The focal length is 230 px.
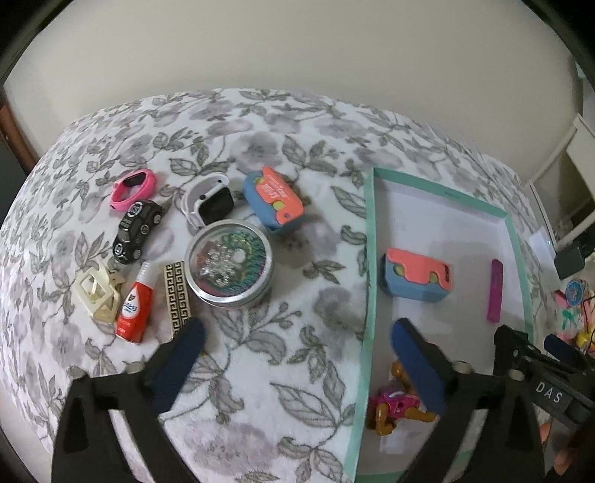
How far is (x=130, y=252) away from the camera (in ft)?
0.598

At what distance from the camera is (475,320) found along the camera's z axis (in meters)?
0.182

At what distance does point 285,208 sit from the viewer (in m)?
0.201

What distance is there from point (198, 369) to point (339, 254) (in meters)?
0.159

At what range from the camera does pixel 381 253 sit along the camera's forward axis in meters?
0.208

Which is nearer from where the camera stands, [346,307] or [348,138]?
[346,307]

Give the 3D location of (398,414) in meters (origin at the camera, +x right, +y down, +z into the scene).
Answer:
(0.074, 0.117, 0.126)

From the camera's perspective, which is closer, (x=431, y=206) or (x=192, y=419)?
(x=192, y=419)

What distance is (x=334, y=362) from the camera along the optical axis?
0.167m

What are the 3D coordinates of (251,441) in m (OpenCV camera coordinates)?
(-0.035, 0.147, 0.134)

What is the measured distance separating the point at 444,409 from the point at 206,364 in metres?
0.166

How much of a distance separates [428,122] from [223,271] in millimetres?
455

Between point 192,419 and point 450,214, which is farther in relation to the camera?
point 450,214

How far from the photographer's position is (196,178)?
9.35 inches

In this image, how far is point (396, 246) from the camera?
21.3 cm

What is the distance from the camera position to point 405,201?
0.239m

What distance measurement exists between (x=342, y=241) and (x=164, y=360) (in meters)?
0.180

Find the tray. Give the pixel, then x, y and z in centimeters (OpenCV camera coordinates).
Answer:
(465,229), at (21.2, -3.3, 23.0)
